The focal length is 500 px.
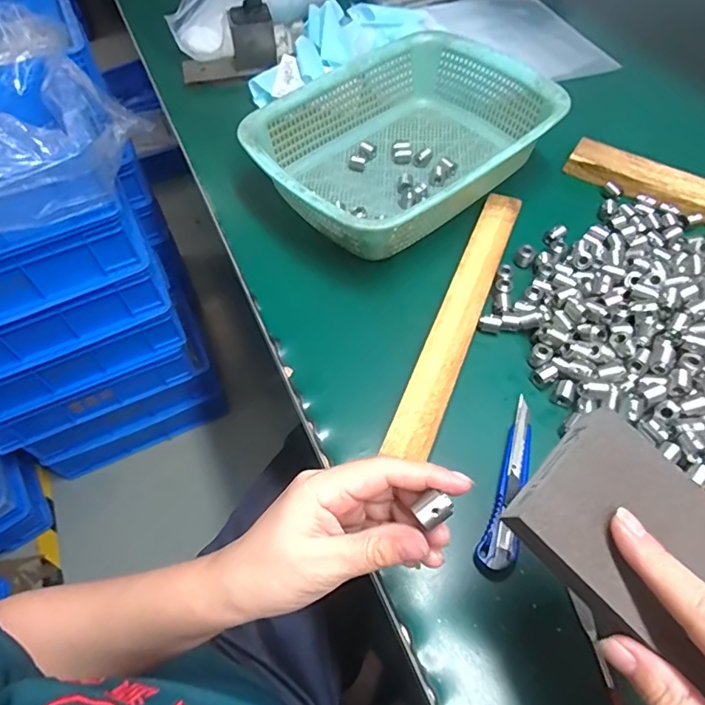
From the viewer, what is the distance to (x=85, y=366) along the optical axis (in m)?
0.894

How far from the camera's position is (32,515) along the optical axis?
102.8 cm

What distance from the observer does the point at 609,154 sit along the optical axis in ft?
1.785

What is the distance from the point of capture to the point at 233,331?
1.310 metres

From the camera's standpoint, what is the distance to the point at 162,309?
0.886 metres

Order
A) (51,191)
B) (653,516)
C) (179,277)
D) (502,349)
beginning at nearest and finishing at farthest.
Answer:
(653,516) < (502,349) < (51,191) < (179,277)

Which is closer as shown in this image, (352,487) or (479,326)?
(352,487)

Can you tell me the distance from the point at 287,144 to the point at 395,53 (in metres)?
0.167

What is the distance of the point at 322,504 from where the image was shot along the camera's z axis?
247 mm

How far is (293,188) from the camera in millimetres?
442

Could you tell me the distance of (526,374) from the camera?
0.417 m

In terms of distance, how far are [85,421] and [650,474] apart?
1045mm

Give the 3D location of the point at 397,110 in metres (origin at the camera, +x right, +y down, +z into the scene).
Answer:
(0.054, -0.293, 0.608)

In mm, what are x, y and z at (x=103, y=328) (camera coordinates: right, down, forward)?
(-426, -41, 855)

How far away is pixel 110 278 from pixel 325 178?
42.8cm

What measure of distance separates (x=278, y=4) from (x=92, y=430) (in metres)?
0.862

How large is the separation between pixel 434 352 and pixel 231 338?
38.23 inches

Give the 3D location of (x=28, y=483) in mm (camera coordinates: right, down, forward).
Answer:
(-693, 281, 1072)

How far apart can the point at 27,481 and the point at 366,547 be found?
3.616ft

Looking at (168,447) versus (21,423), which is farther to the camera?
(168,447)

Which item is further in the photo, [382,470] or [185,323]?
[185,323]

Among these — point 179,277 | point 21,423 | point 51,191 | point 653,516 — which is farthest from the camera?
point 179,277

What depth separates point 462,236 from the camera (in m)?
0.497
